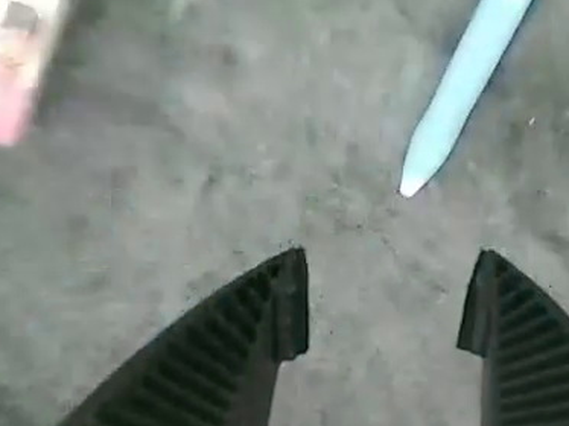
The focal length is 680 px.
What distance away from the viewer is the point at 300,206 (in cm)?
20.0

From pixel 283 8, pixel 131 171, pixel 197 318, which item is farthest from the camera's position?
pixel 131 171

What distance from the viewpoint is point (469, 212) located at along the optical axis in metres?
0.20

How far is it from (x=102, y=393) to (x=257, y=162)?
10.8 centimetres

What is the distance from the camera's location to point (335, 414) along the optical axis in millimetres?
226

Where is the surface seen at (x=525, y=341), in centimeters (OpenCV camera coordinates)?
(3.7, 2.0, 10.3)

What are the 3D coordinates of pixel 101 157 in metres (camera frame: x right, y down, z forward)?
(-0.051, -0.016, 0.200)

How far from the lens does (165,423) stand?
0.09 metres

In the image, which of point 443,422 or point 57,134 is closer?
point 57,134

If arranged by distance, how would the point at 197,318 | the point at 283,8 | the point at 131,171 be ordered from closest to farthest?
the point at 197,318, the point at 283,8, the point at 131,171

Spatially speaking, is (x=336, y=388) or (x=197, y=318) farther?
(x=336, y=388)

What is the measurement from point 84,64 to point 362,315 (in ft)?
0.35

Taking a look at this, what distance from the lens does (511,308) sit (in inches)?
4.39

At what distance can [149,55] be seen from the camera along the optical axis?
7.39 inches

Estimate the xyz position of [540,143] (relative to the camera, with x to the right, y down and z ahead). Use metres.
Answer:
(0.072, -0.019, 0.186)

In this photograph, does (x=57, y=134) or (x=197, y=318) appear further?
(x=57, y=134)

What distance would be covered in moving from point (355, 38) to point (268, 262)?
0.260 ft

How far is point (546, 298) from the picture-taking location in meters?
0.11

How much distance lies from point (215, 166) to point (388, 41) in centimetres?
6.0

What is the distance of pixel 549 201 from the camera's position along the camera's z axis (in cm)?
19.2

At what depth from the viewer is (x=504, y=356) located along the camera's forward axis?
10.0cm

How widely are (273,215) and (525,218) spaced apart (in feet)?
0.24

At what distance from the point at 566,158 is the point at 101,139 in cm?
13.1
